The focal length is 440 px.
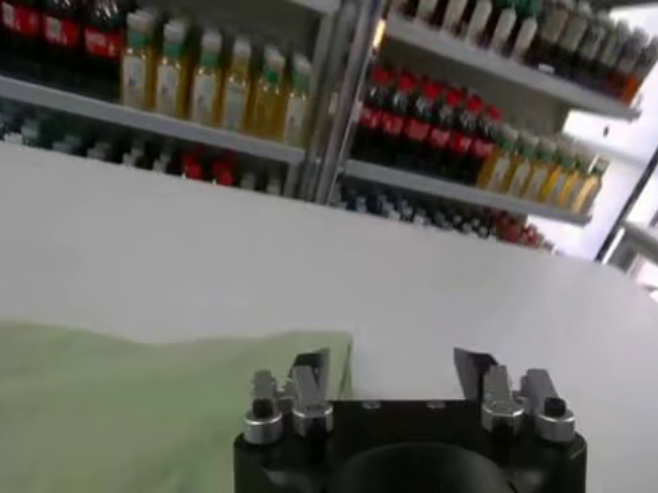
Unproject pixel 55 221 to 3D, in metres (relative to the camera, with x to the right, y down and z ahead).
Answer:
(-0.260, -0.024, 0.446)

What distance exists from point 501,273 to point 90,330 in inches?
20.60

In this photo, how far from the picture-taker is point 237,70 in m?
1.05

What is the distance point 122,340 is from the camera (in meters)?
0.33

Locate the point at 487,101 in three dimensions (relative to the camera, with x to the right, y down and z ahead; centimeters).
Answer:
(54.9, -50.4, 148.1)

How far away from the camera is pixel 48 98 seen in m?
0.98

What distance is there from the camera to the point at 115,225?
46.9cm

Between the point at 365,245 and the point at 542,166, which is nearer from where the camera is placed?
the point at 365,245

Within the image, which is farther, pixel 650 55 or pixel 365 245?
pixel 650 55

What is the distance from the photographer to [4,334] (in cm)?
31.3

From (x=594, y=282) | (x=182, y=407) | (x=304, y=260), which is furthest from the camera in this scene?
(x=594, y=282)

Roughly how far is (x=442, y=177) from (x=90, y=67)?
0.91 metres

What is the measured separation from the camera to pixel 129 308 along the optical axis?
14.47 inches

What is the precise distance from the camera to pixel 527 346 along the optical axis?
1.568ft

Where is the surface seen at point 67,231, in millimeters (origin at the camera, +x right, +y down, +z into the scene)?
(-245, -14, 438)

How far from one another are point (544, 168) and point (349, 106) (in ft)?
2.23

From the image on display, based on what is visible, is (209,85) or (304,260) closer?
(304,260)

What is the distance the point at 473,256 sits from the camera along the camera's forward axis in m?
0.66

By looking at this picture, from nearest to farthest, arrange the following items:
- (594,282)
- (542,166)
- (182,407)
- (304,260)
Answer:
(182,407) → (304,260) → (594,282) → (542,166)

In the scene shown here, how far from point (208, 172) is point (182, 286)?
0.85 m

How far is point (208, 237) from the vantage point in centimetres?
49.8

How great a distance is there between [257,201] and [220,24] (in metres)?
0.86

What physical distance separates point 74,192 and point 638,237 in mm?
1353
